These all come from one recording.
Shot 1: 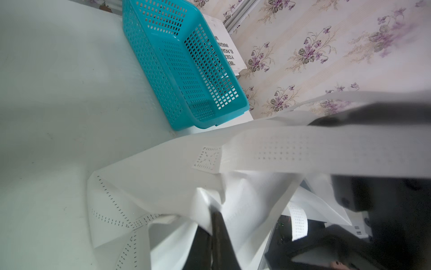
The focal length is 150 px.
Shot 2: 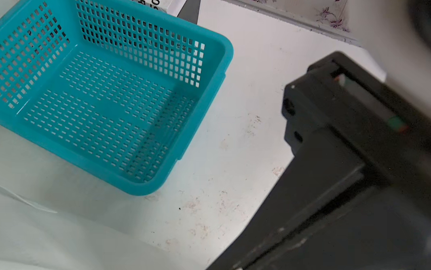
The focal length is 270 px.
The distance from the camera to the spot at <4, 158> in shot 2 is 0.407 m.
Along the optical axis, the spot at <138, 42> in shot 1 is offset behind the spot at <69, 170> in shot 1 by 0.116 m.
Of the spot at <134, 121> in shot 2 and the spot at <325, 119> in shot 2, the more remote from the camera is the spot at <134, 121> in shot 2.
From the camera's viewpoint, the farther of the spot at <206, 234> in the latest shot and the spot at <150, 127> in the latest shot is the spot at <150, 127> in the latest shot.
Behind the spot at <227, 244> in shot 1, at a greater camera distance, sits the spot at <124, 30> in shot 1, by 0.290 m.
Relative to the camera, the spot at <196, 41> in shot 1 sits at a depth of 0.496 m.
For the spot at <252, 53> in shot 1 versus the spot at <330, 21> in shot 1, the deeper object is the spot at <252, 53> in shot 1.
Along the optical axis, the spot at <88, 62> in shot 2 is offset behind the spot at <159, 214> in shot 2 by 0.127 m.
